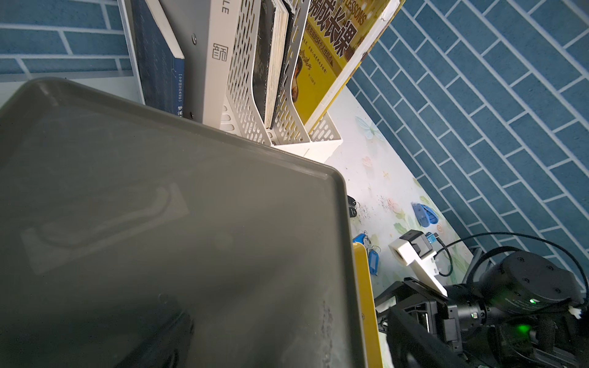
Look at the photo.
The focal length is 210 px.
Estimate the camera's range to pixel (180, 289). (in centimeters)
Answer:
approx. 10.1 cm
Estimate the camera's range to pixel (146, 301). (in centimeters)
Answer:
approx. 9.5 cm
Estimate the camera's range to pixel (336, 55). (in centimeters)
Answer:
approx. 34.9 cm
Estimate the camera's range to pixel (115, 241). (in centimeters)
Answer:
approx. 9.9 cm
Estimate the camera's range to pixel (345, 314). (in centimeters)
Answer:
approx. 12.8 cm
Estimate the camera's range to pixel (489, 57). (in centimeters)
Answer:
approx. 47.8 cm
